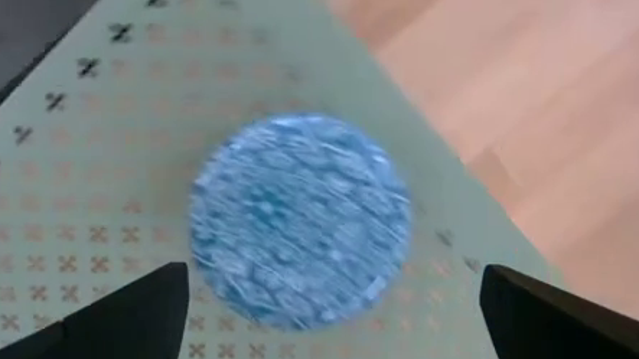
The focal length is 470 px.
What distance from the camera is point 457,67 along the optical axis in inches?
11.94

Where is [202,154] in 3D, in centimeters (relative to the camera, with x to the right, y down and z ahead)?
(-4.0, -0.8, 16.0)

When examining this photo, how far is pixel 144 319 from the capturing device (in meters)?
0.079

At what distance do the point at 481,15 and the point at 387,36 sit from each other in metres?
0.060

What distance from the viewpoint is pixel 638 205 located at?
12.95 inches

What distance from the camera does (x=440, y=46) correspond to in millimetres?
300

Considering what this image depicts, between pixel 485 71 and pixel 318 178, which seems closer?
pixel 318 178

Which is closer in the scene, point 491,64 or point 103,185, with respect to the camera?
point 103,185

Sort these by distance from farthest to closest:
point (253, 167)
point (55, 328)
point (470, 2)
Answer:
point (470, 2) → point (253, 167) → point (55, 328)

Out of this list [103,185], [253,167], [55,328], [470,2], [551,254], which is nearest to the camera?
[55,328]

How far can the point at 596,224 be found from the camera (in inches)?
12.92

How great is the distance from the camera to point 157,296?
0.278 ft

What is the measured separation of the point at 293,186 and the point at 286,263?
0.075ft

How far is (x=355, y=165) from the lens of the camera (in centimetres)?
13.8

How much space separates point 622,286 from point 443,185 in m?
0.251

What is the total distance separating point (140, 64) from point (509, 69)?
0.780 feet

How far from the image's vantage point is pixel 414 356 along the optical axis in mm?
179

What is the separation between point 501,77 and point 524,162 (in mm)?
58

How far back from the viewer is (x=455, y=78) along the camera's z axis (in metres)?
0.304

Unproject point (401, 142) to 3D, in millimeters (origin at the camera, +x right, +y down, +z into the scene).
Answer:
(28, -13, 166)

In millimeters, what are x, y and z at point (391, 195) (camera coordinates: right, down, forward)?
(21, 5, 140)

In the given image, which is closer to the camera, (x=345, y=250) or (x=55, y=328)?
(x=55, y=328)

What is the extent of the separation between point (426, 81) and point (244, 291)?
21.0 cm
